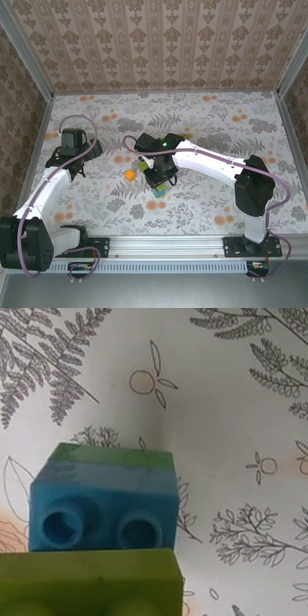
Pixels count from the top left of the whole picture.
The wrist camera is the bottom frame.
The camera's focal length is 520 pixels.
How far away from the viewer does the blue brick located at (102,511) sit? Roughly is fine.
Around 10 centimeters.
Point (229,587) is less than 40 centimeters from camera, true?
yes
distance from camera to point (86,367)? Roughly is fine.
About 18 centimeters.
